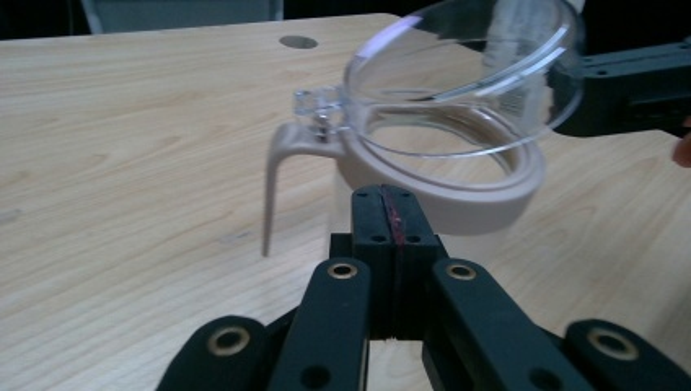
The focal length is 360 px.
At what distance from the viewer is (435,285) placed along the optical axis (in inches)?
2.88

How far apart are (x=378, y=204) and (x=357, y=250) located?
0.095 ft

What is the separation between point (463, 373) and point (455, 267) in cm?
2.1

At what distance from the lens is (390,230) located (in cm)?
8.8

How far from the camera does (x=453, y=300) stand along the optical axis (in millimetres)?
66

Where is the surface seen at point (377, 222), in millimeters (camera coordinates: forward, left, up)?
(93, -8, -7)

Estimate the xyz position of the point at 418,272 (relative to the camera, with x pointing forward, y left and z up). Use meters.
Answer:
(0.082, -0.017, -0.018)

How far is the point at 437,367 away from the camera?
7.0 centimetres

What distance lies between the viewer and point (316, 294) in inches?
2.64

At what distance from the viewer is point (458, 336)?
62mm

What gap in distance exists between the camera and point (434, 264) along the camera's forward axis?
77mm

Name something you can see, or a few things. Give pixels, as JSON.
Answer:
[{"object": "beige collar", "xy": [479, 202]}]

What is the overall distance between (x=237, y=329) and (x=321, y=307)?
0.01m

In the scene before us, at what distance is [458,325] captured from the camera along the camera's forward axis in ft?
0.20

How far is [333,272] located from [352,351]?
2.2 centimetres
